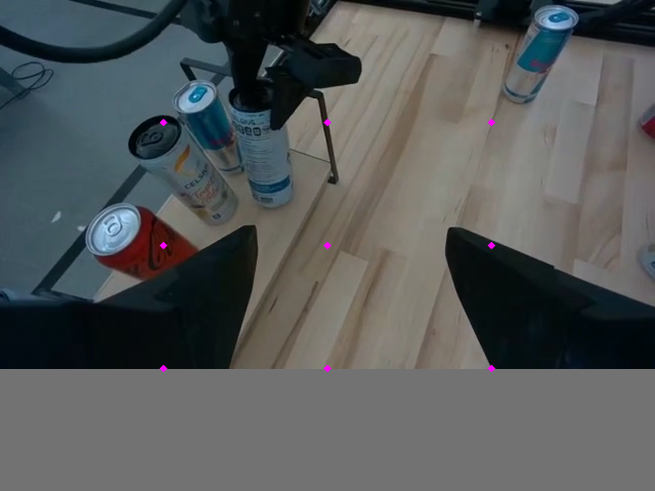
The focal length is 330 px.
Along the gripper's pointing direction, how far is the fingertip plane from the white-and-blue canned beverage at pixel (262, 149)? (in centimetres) 25.0
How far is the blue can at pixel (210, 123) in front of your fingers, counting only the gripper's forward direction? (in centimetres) 29.4
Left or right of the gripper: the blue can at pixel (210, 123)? left
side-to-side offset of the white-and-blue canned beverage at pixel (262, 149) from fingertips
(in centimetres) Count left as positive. 8.3
